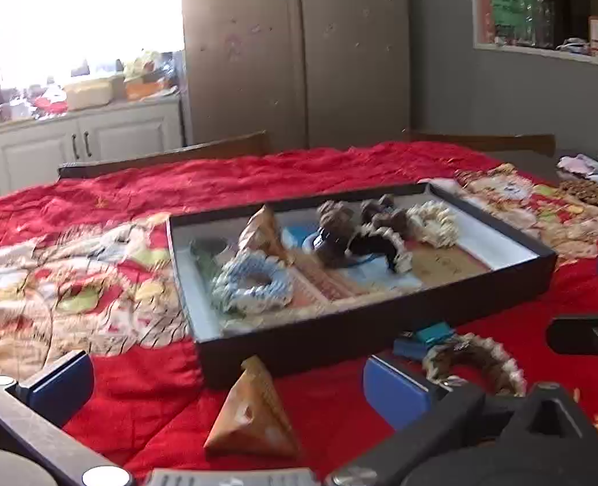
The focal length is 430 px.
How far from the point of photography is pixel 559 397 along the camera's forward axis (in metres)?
0.083

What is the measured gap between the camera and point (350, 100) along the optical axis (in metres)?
1.623

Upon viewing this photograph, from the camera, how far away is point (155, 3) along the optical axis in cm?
190.9

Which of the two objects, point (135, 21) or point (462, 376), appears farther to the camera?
point (135, 21)

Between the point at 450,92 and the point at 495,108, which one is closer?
the point at 495,108

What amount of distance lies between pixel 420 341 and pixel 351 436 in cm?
9.4

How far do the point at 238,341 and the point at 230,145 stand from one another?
28.44 inches

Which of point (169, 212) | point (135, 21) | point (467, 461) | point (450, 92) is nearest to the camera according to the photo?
point (467, 461)

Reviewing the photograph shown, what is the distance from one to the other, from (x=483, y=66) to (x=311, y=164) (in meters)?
1.031

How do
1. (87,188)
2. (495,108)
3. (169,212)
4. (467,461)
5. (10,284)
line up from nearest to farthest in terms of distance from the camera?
(467,461), (10,284), (169,212), (87,188), (495,108)

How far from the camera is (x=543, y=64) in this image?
3.567 feet

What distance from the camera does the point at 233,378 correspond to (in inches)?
10.11

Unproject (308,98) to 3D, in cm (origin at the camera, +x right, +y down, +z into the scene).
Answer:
(4.7, -54.8, 157.1)

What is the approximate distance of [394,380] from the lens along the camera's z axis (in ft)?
0.380

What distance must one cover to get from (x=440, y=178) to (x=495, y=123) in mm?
900

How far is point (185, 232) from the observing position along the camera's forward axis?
1.405 ft

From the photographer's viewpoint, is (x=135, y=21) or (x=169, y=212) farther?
(x=135, y=21)

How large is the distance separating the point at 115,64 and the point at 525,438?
7.522ft

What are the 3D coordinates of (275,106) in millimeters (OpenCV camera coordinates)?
(-80, -508, 1543)

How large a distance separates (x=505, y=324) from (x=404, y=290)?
9.2 centimetres

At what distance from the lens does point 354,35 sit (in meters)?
1.528

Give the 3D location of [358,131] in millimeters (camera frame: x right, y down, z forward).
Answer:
(247, -447, 1681)

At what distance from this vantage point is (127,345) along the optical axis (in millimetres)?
293
